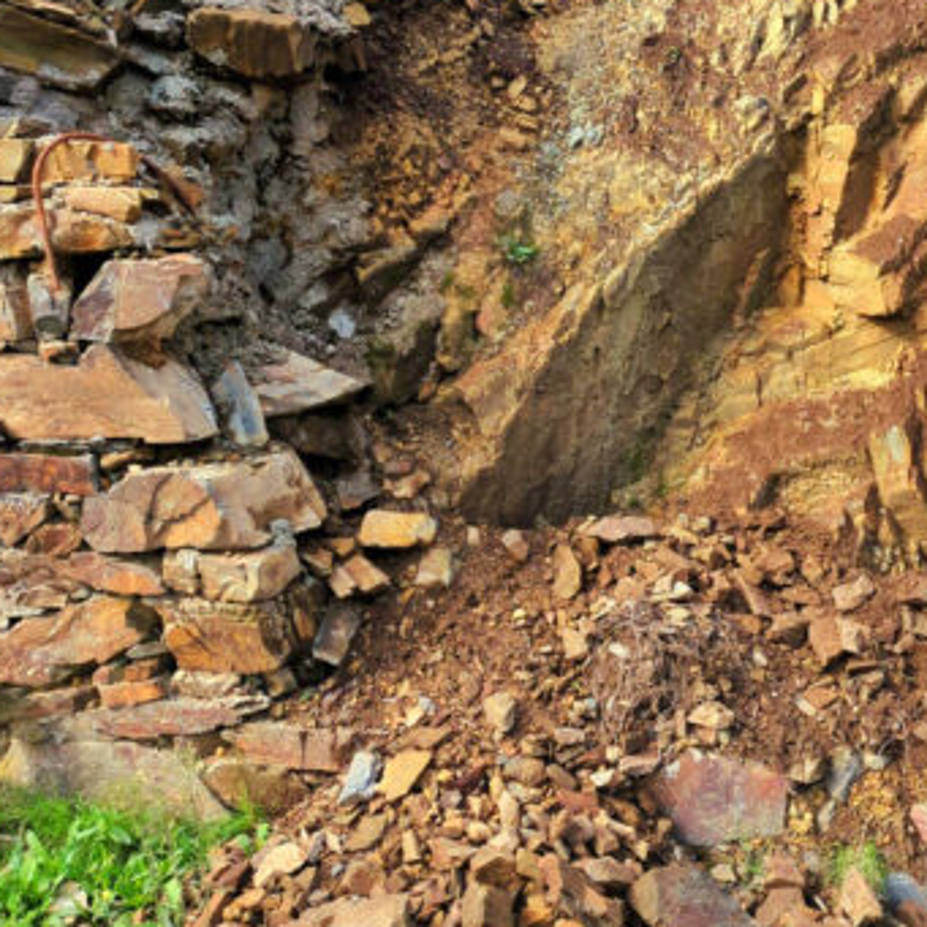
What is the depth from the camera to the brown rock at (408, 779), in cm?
339.6
